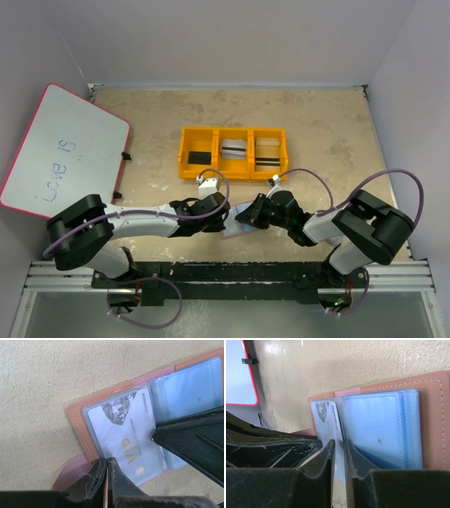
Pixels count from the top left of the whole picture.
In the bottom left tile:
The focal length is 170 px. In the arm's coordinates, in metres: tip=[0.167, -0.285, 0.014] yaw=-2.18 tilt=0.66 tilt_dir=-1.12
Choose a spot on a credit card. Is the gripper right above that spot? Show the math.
Credit card: pixel (124, 435)
Where the gripper would land: (105, 457)
Error right in the picture ≈ 0.015 m
Error up in the picture ≈ 0.022 m
Picture right, in the arm's axes = (cos(yaw), sin(yaw)) = (cos(-2.18), sin(-2.18)) = (-0.572, -0.820)
Picture up, in the arm's axes = (-sin(yaw), cos(yaw)) = (0.820, -0.572)
Move = error right * picture right + error up * picture up = 0.015 * (-0.572, -0.820) + 0.022 * (0.820, -0.572) = (0.009, -0.025) m
Target = tip + move = (0.167, -0.285) + (0.009, -0.025) = (0.176, -0.310) m
Length of the move = sqrt(0.009^2 + (-0.025)^2) = 0.027 m
Lined up (within 0.02 m)? 0.027 >= 0.02, so no
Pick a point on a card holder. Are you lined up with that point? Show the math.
Card holder: pixel (183, 392)
Where the gripper would land: (105, 457)
Error right in the picture ≈ 0.072 m
Error up in the picture ≈ 0.059 m
Picture right, in the arm's axes = (cos(yaw), sin(yaw)) = (cos(-2.18), sin(-2.18)) = (-0.572, -0.820)
Picture up, in the arm's axes = (-sin(yaw), cos(yaw)) = (0.820, -0.572)
Move = error right * picture right + error up * picture up = 0.072 * (-0.572, -0.820) + 0.059 * (0.820, -0.572) = (0.007, -0.093) m
Target = tip + move = (0.167, -0.285) + (0.007, -0.093) = (0.174, -0.378) m
Length of the move = sqrt(0.007^2 + (-0.093)^2) = 0.093 m
Lined up (within 0.02 m)? 0.093 >= 0.02, so no
